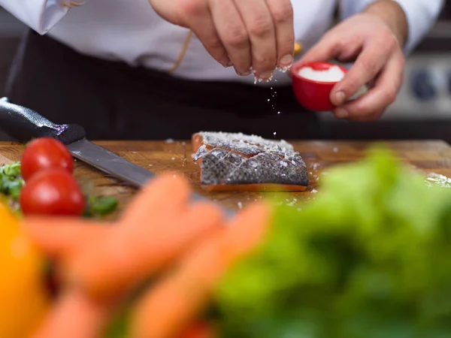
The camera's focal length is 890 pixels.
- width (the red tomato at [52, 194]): 4.2 centimeters
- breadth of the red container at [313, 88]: 5.3 centimeters
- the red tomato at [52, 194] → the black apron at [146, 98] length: 31.5 centimeters
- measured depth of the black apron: 89.0 centimeters
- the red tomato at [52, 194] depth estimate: 59.0 centimeters
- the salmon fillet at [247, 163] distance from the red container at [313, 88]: 12.6 centimeters
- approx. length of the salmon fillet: 9.5 centimeters
